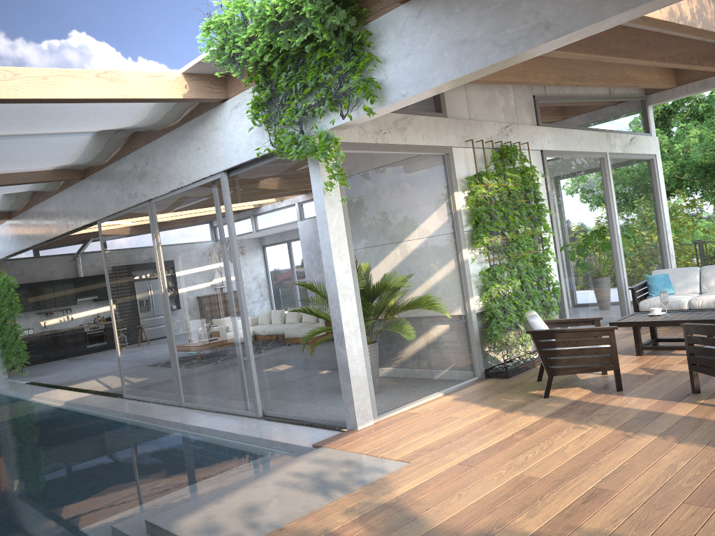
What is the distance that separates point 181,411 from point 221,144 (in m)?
3.42

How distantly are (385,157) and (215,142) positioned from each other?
192cm

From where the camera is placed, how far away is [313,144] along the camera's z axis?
5359 mm

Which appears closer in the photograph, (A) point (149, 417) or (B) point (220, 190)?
(B) point (220, 190)

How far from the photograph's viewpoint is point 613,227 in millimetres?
9665

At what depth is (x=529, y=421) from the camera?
5133 millimetres

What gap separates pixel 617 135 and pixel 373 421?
686cm

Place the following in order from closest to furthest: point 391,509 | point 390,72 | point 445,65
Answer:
point 391,509, point 445,65, point 390,72

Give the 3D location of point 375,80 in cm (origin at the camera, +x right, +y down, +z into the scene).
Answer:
(14, -151, 499)

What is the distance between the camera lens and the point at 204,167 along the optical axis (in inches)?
276

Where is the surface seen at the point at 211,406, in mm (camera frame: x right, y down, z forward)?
(-1770, 1685, 7527)

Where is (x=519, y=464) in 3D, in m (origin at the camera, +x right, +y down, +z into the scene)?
(1.09, 1.33, 4.18)

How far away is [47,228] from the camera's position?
11.0 metres

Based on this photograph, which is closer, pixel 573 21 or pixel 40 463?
pixel 573 21

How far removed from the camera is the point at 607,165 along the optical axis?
381 inches

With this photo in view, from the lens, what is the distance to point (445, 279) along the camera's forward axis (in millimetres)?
6770

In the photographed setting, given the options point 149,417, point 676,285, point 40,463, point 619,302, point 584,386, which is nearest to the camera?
point 584,386

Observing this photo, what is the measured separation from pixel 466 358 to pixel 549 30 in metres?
3.90

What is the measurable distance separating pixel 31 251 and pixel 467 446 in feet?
55.5

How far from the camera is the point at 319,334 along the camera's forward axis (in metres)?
6.02

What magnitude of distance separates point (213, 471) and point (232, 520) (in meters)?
1.44

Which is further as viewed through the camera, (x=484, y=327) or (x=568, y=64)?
(x=568, y=64)

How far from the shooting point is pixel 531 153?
26.9ft
